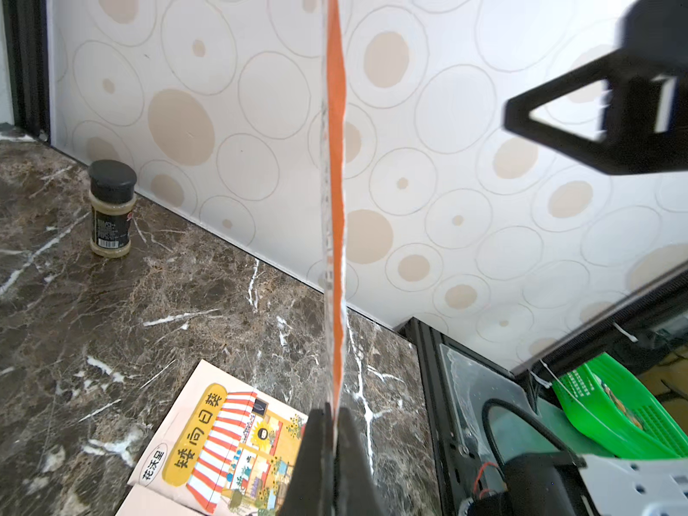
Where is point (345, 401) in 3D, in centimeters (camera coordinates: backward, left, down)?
(-38.5, -0.1, 17.9)

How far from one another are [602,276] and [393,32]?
0.510 m

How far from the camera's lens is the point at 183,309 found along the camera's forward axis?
13.51 inches

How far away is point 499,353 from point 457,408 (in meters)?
0.221

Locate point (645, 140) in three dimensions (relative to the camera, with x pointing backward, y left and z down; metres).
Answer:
(-0.168, -0.165, -0.061)

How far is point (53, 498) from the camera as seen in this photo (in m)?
0.196

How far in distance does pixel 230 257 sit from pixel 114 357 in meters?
0.199

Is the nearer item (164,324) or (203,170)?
(164,324)

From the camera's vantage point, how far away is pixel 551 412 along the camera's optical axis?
2.093ft

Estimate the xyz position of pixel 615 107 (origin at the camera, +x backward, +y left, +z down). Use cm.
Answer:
(-17.0, -15.1, -7.9)

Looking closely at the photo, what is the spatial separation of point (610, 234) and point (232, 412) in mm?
602

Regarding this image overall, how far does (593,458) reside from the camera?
0.284m

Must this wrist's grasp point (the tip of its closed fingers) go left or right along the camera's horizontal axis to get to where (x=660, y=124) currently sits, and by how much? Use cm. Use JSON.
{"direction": "right", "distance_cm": 17.5}

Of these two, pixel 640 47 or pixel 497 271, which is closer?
pixel 640 47

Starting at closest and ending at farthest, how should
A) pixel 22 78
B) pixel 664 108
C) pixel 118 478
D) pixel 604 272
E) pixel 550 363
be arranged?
pixel 664 108, pixel 118 478, pixel 22 78, pixel 604 272, pixel 550 363

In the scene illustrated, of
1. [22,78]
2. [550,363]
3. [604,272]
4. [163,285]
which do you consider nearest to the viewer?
[163,285]

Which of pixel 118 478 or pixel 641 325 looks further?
pixel 641 325

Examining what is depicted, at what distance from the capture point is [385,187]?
0.468 meters

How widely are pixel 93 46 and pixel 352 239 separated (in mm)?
462

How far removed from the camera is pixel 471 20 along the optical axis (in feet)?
1.150

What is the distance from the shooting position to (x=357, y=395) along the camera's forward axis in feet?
1.313

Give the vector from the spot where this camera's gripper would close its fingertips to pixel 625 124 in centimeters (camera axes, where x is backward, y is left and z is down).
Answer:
(-7.2, -15.9, -11.9)

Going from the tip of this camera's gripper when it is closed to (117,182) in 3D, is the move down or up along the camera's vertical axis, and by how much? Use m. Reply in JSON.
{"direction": "up", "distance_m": 0.122}

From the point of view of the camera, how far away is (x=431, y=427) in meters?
0.436

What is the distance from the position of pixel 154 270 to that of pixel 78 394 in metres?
0.152

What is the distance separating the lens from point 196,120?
1.409ft

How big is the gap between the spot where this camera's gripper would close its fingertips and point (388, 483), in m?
0.323
